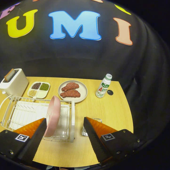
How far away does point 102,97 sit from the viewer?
53.0 cm

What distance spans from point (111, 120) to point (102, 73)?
0.433m

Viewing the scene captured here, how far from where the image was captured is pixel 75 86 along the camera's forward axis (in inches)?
21.47

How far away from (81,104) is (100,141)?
0.403 metres

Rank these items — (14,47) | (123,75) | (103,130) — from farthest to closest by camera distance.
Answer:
(123,75)
(14,47)
(103,130)

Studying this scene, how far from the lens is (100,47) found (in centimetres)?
48.4

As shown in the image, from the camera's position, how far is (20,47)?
14.69 inches

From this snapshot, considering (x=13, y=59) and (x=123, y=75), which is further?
(x=123, y=75)

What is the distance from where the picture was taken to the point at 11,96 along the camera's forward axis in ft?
1.021

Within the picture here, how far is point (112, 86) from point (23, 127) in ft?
2.163

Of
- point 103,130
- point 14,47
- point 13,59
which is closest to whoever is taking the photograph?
point 103,130

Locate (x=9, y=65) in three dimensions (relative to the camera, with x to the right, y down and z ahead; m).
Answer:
(-0.687, -0.239, 0.440)

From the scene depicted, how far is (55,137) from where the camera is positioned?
27.1 centimetres

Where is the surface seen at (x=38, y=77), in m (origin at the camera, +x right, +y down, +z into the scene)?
(-0.400, -0.078, 0.590)

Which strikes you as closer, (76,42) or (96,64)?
(76,42)

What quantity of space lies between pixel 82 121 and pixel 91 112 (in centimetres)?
9.0

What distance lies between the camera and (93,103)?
0.480 m

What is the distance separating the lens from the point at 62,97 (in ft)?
1.509

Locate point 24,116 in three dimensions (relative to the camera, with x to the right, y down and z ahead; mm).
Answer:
(-336, 215, 304)

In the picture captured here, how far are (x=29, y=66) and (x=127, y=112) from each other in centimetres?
87.4

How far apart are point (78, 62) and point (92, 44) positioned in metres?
0.192

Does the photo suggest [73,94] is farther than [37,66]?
No

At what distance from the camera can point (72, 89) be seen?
523 mm
